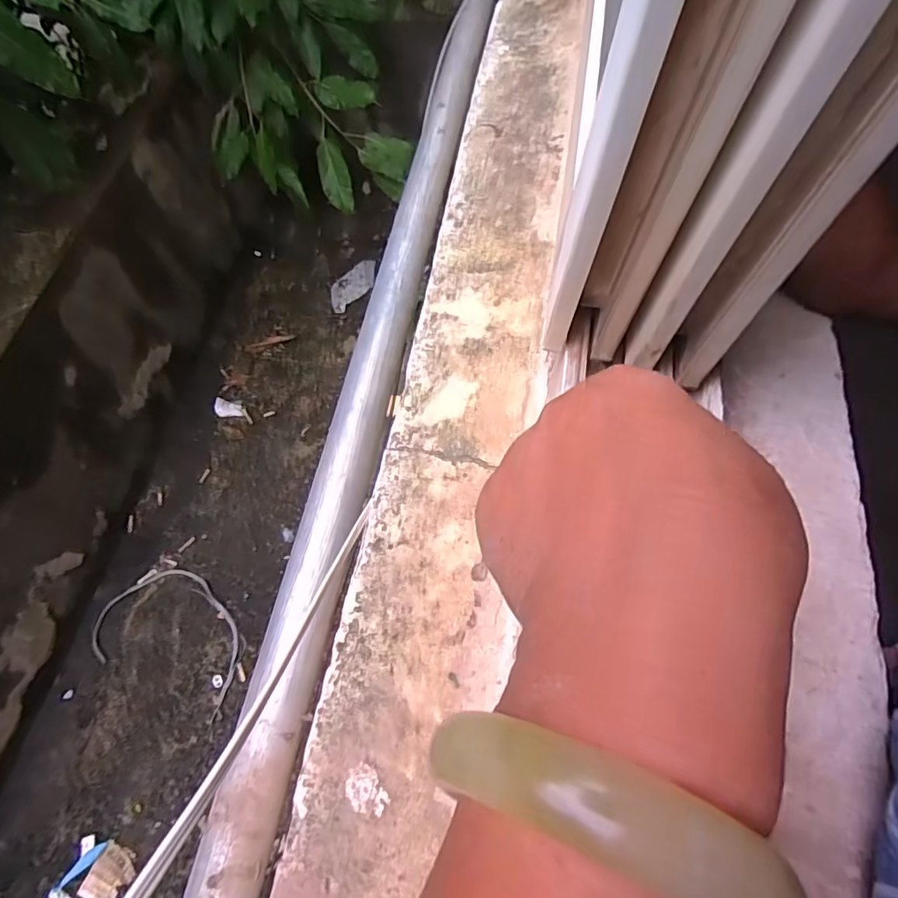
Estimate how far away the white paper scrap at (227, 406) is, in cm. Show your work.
Edges: (213, 405), (246, 415)
Physical size ≈ 9.3 cm
Apparent size = √((246 - 213)² + (415 - 405)²) = 34 px
Focal length ≈ 520 px
Depth = focal length · physical size / apparent size = 520 · 9.3 / 34 = 142.2 cm
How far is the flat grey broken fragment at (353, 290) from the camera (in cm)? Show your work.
Edges: (331, 303), (376, 264)
Physical size ≈ 18.9 cm
Apparent size = √((376 - 331)² + (303 - 264)²) = 60 px
Depth = focal length · physical size / apparent size = 520 · 18.9 / 60 = 163.8 cm
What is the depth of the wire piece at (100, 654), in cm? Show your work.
Edges: (107, 603), (243, 680)
Physical size ≈ 34.9 cm
Apparent size = √((243 - 107)² + (680 - 603)²) = 156 px
Depth = focal length · physical size / apparent size = 520 · 34.9 / 156 = 116.3 cm
